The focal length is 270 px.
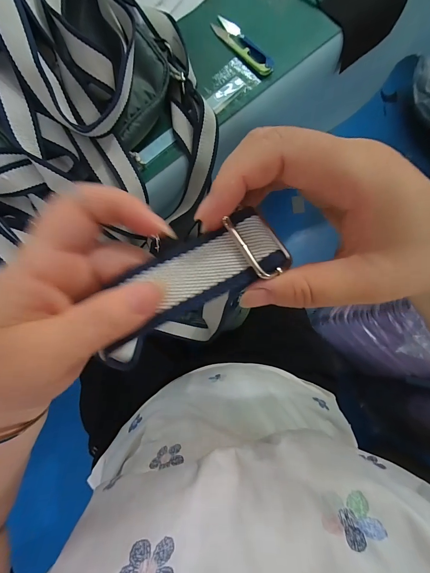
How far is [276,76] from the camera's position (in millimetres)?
377

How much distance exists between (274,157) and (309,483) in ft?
0.713

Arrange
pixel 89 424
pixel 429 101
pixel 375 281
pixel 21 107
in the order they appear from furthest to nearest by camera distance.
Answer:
pixel 429 101, pixel 89 424, pixel 21 107, pixel 375 281

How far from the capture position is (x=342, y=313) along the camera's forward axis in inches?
31.31

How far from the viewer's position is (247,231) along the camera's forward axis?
132 mm

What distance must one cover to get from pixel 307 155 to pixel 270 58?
1.225 feet

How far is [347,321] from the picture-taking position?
0.773 m

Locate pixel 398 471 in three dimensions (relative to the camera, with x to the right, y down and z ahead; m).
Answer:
(0.173, 0.174, 0.257)

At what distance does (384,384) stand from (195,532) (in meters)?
0.855

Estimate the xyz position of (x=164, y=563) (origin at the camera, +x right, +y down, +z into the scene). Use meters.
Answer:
(-0.032, 0.177, 0.175)

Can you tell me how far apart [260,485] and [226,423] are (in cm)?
10.1

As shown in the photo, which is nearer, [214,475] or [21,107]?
[214,475]

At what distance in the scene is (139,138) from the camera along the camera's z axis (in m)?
0.352

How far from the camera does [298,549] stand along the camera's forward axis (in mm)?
182

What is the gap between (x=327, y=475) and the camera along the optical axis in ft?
0.647

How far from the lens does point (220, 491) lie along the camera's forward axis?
0.706 feet

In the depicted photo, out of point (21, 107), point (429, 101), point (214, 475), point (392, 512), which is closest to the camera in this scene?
point (392, 512)

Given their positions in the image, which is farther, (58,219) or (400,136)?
(400,136)

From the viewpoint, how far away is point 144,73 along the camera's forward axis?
13.09 inches

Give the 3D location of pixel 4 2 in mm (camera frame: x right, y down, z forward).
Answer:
(-192, -260, 250)

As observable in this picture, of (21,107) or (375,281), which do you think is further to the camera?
(21,107)

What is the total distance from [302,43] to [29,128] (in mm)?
368

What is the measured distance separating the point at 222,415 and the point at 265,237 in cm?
26.1
